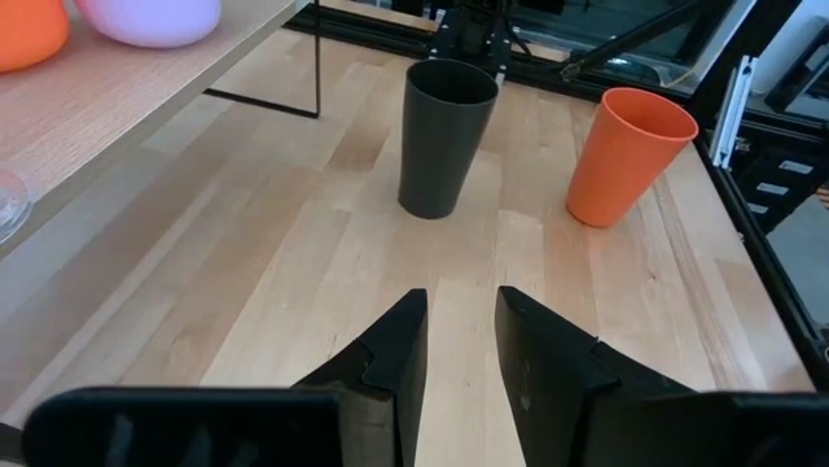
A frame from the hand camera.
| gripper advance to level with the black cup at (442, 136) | 10.0 inches |
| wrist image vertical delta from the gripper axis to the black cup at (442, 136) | 0.6 inches up |
